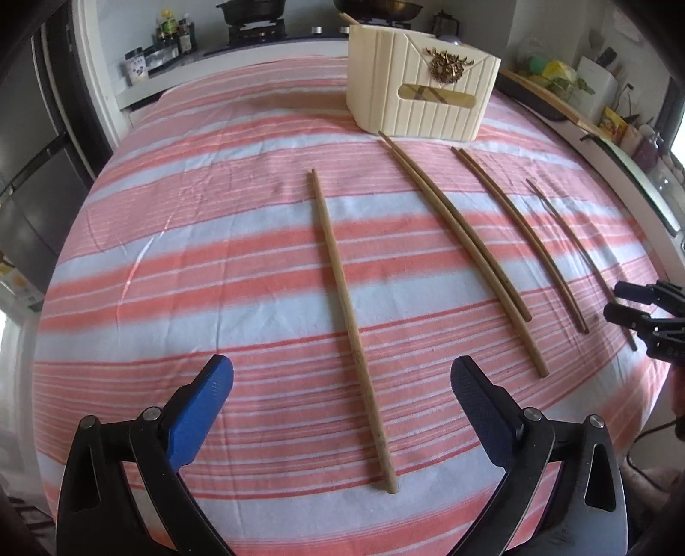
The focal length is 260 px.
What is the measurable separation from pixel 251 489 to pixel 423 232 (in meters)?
0.193

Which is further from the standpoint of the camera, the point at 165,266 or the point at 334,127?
the point at 334,127

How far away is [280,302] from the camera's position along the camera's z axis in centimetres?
15.0

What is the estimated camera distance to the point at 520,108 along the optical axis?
1.383 ft

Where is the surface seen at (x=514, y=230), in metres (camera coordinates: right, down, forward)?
(0.153, -0.046, 0.192)

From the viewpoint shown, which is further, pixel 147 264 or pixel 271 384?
pixel 147 264

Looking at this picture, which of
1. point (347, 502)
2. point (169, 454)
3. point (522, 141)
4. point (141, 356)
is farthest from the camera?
point (522, 141)

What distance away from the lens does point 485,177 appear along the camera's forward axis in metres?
0.228

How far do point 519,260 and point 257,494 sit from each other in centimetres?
23.3

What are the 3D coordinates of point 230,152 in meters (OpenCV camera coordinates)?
(-0.113, -0.134, 0.231)

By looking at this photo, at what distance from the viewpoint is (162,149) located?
0.799 feet

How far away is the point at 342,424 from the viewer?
4.56 inches

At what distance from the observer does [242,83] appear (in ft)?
1.223

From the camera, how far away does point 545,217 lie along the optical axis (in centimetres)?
20.7

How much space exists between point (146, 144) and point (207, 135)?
0.368ft

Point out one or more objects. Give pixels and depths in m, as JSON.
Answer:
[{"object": "chopstick", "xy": [349, 317], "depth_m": 0.145}]

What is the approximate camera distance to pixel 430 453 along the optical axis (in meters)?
0.107

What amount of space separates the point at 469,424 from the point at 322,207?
170 millimetres
